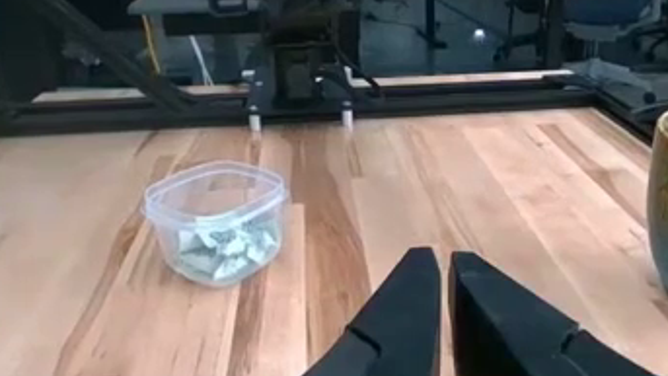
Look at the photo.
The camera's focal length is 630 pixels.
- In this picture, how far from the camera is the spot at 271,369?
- ~360mm
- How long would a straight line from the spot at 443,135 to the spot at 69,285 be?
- ~406mm
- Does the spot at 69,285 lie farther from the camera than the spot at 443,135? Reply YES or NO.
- NO
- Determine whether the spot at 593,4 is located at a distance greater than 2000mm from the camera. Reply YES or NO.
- YES
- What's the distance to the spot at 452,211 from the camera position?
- ~526mm
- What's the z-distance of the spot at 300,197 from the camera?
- ~563mm
